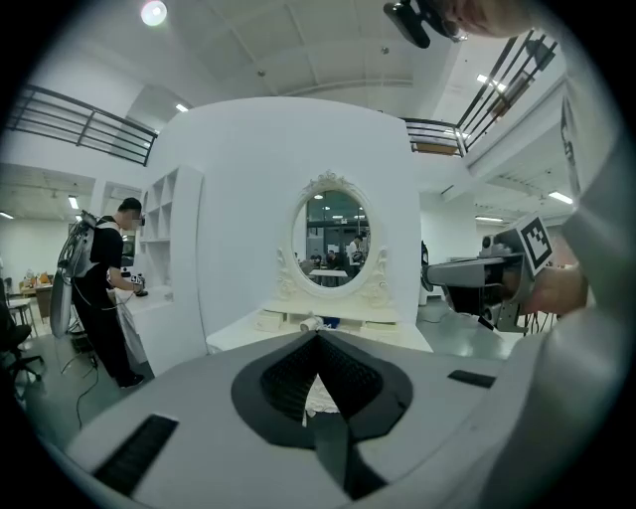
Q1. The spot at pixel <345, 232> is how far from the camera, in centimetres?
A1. ~84 centimetres

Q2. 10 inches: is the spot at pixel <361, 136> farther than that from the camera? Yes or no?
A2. yes

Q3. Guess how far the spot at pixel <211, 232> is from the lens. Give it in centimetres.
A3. ~109 centimetres

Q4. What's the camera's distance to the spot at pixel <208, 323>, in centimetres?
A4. ~114 centimetres

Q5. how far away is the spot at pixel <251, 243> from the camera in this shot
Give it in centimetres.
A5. ~97 centimetres

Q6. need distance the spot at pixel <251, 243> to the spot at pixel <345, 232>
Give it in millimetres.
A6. ~622 millimetres

